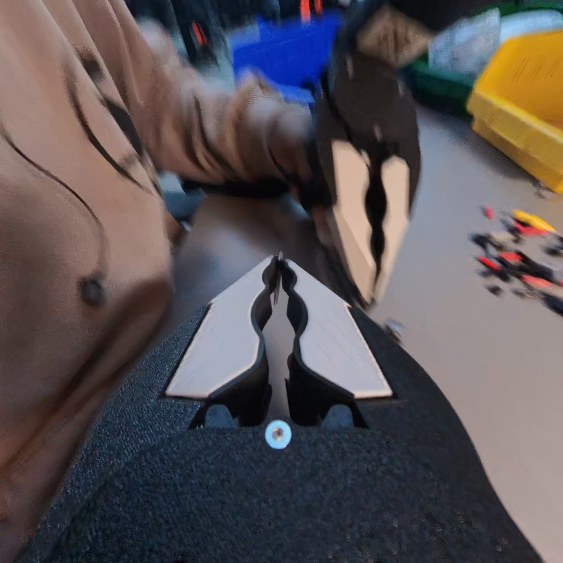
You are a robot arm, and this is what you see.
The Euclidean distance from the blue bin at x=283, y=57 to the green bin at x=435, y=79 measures 30.6 cm.
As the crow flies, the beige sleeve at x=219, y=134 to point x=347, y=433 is 28.3 cm.
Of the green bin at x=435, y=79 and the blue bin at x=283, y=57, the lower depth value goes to the green bin.
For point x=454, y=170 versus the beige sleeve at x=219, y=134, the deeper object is point x=454, y=170.
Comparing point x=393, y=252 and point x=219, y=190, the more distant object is point x=219, y=190.
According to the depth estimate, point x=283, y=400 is 16.2 cm from the camera.
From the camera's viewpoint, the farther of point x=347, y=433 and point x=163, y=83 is point x=163, y=83.
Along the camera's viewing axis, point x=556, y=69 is 33.3 cm out.
